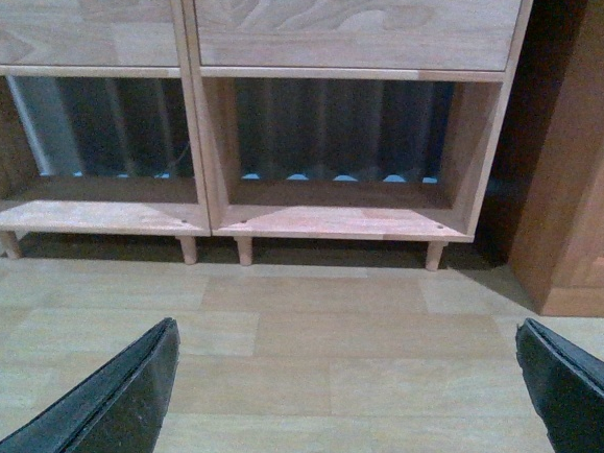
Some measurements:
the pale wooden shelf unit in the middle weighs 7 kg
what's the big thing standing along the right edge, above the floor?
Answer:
a reddish-brown wooden cabinet
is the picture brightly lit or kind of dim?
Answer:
kind of dim
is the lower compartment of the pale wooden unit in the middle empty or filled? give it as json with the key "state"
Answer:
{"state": "empty"}
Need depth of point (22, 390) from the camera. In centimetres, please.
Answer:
It's 71.5 centimeters away.
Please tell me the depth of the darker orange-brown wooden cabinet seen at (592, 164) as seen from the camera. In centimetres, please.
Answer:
The camera is 73.8 centimeters from the darker orange-brown wooden cabinet seen at (592, 164).
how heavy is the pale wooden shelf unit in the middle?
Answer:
7 kg
